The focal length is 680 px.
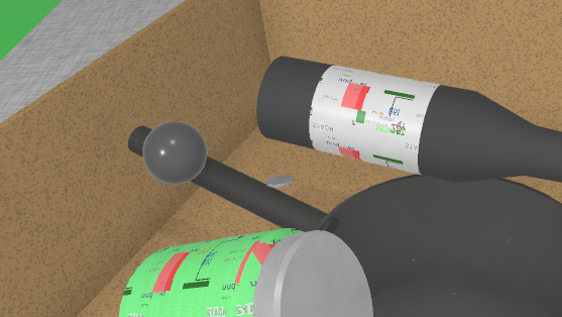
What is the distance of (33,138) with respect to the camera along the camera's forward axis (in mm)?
476

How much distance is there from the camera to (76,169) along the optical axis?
515 millimetres

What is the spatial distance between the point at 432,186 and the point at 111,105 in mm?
254

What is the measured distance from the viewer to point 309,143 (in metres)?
0.47

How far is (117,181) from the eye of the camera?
21.93 inches

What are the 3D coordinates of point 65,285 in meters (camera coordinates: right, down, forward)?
(-0.162, 0.095, 0.522)

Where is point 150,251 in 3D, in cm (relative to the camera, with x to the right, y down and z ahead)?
(-11.1, 8.0, 59.0)

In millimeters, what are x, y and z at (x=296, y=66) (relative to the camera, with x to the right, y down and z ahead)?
(10, -63, 465)

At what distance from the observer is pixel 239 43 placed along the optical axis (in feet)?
2.25

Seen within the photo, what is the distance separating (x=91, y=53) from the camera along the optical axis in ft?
3.29

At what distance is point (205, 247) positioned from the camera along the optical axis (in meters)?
0.34

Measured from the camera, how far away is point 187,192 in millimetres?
644

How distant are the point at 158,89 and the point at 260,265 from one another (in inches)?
12.51

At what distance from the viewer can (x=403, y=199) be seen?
466mm
